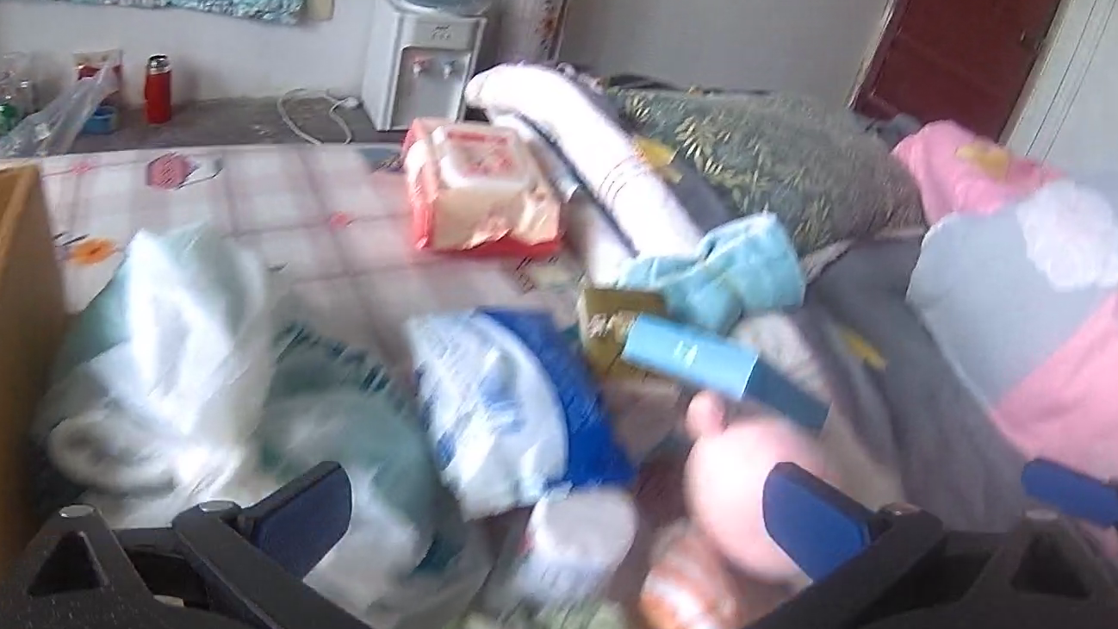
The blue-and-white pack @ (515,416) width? 3.3 in
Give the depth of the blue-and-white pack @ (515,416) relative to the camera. 11.1 in
